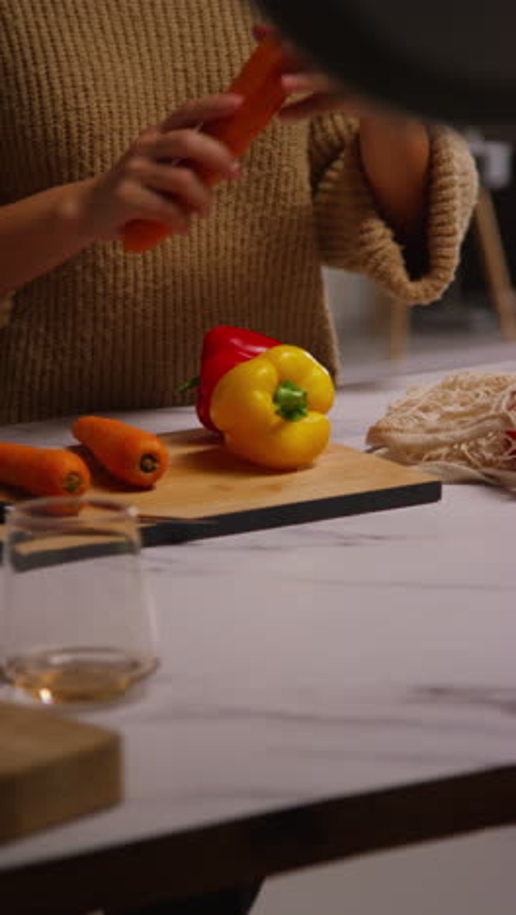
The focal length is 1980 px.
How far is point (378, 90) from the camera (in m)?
0.779
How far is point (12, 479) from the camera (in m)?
1.370
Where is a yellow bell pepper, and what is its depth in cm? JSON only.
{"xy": [274, 407], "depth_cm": 146.5}
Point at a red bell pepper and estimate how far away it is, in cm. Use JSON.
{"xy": [223, 360], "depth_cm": 152.9}
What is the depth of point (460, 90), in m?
0.784
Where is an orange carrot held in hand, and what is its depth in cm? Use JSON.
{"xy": [231, 128], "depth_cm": 130.8}
